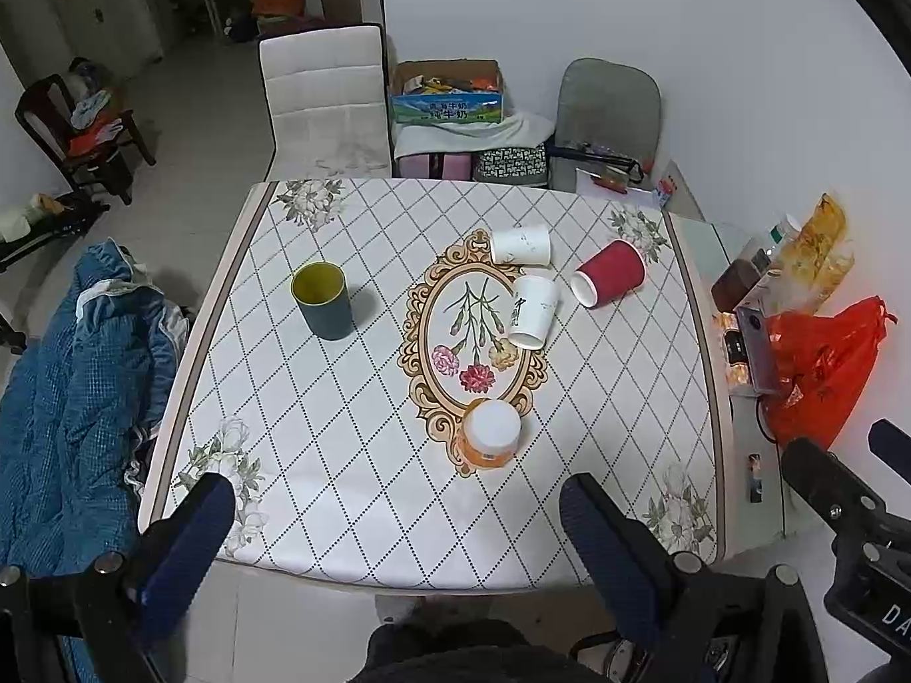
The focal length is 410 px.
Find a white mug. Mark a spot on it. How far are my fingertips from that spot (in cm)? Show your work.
Where the fingertips would meet: at (395, 463), depth ~ 13.1 cm
White mug: at (534, 292), depth ~ 57.0 cm
Forward = object depth - fingertip depth = 57.0 - 13.1 = 43.9 cm
Right of the fingertips ~ 20.4 cm
Down from the fingertips ~ -13.0 cm
Straight-line distance = sqrt(forward**2 + right**2 + down**2) = sqrt(43.9**2 + 20.4**2 + (-13.0)**2) = 50.1 cm
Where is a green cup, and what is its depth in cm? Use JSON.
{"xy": [319, 289], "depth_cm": 56.4}
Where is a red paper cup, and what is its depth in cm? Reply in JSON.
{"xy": [616, 271], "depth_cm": 57.4}
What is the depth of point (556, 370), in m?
0.58
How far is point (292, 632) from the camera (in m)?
1.03
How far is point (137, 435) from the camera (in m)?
0.94
